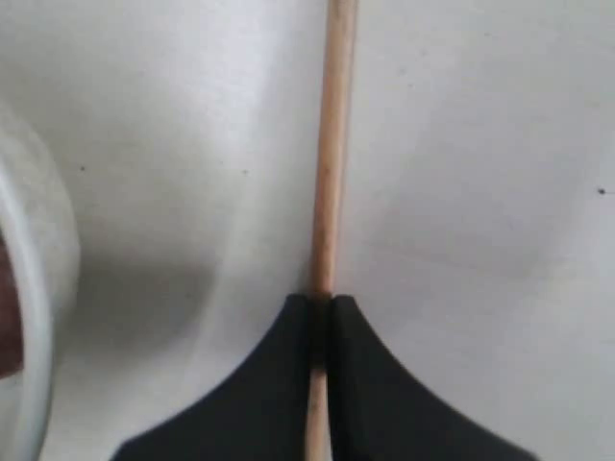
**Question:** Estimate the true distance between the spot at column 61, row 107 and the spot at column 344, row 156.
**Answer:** Around 70 millimetres

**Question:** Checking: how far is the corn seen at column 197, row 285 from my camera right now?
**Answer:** Not in view

